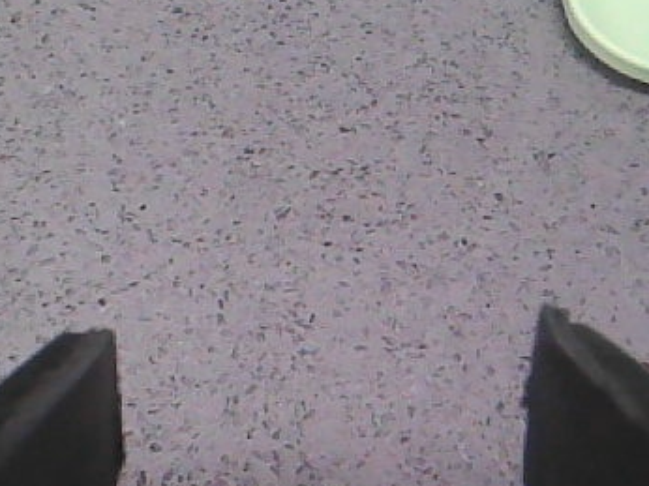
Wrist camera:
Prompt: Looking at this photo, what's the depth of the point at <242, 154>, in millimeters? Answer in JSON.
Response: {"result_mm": 282}

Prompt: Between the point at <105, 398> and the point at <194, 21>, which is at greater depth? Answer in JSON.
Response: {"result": "point at <194, 21>"}

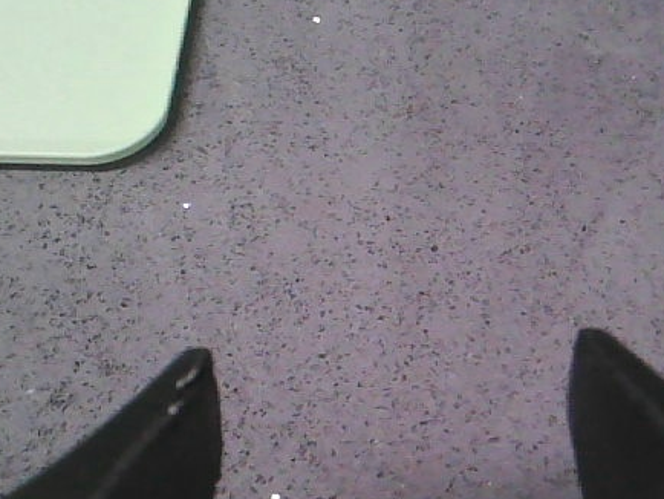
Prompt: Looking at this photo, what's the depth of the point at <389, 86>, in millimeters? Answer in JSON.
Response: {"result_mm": 400}

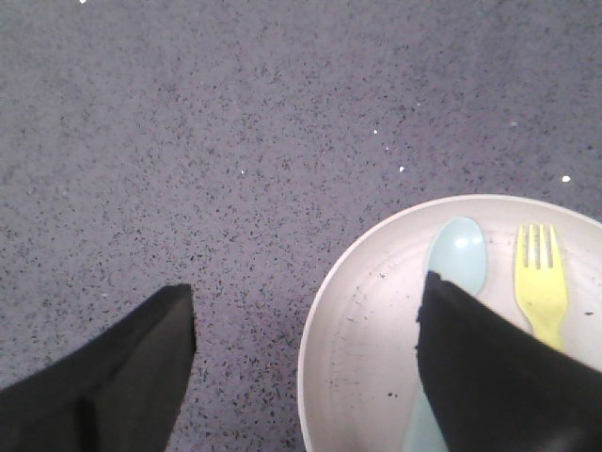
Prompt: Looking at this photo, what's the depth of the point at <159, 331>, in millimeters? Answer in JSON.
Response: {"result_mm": 92}

